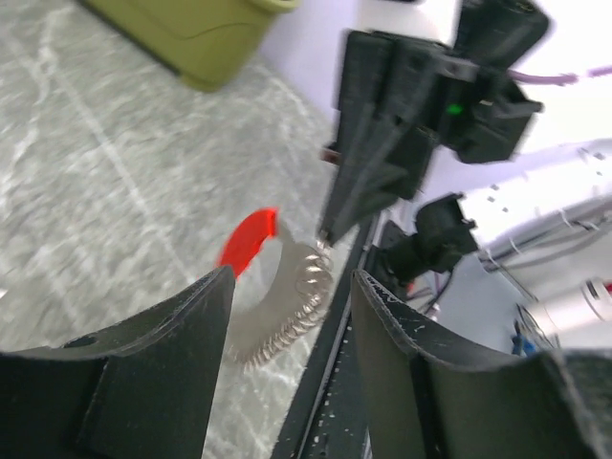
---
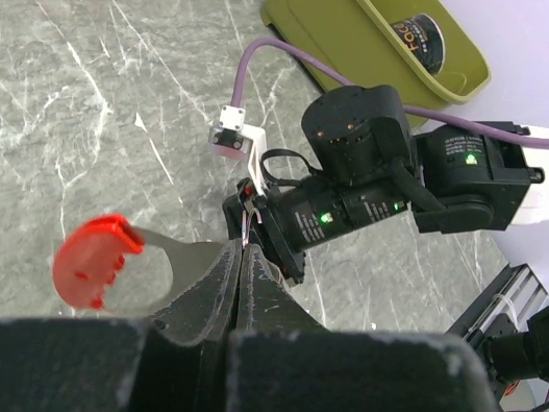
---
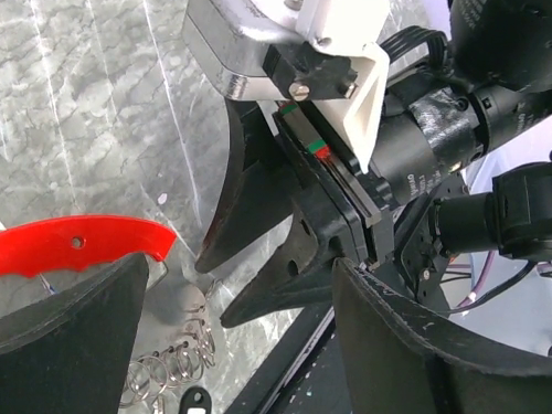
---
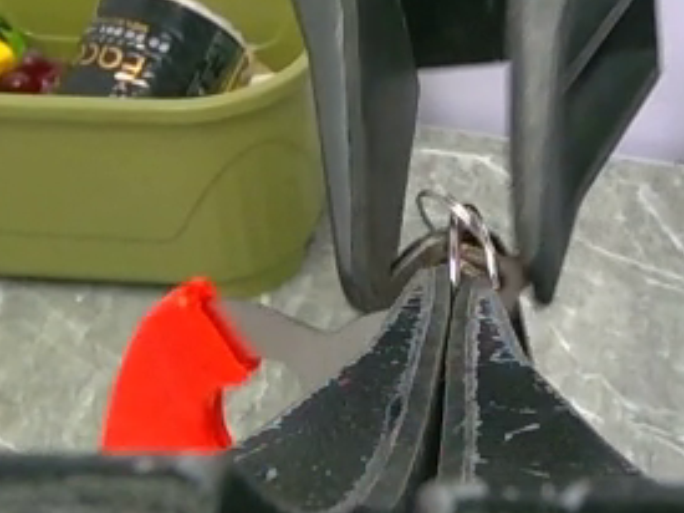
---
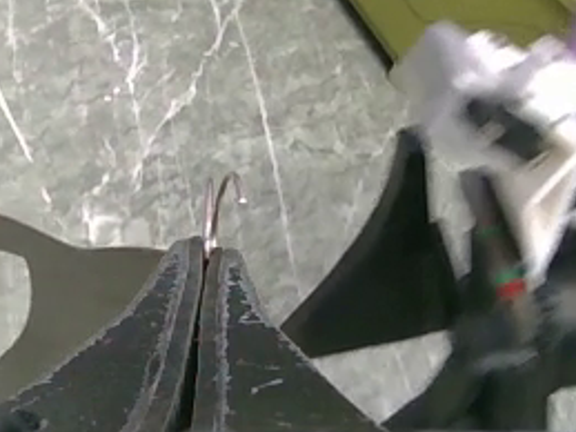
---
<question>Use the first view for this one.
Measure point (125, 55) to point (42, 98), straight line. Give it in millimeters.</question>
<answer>Approximately 144 millimetres.</answer>
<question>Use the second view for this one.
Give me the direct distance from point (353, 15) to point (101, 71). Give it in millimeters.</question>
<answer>Approximately 356 millimetres.</answer>
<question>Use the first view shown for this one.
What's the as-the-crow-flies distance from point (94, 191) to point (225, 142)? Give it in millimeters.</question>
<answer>Approximately 199 millimetres.</answer>
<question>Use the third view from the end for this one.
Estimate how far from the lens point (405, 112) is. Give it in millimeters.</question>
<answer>Approximately 190 millimetres.</answer>
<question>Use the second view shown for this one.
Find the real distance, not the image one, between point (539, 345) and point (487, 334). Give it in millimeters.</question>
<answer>Approximately 100 millimetres.</answer>
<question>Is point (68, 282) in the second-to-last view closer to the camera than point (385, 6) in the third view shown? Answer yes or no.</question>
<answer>No.</answer>
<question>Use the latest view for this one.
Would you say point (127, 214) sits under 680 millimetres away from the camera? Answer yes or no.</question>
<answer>Yes.</answer>
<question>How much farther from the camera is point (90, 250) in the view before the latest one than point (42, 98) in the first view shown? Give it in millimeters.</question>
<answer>277 millimetres.</answer>
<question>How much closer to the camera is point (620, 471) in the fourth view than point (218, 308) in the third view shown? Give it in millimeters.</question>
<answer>207 millimetres.</answer>
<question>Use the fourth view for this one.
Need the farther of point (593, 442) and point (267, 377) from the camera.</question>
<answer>Point (267, 377).</answer>
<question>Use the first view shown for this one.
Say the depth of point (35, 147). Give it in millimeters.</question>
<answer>Approximately 345 millimetres.</answer>
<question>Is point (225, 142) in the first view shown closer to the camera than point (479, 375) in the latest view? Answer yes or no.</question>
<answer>No.</answer>
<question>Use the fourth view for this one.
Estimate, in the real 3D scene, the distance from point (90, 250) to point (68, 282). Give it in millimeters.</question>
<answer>Approximately 61 millimetres.</answer>
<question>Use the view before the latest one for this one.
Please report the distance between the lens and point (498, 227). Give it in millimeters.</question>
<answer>Approximately 714 millimetres.</answer>
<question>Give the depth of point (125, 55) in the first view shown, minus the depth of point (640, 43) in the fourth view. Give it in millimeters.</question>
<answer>281 millimetres.</answer>
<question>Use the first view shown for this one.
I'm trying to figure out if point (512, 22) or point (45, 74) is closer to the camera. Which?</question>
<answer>Point (512, 22).</answer>
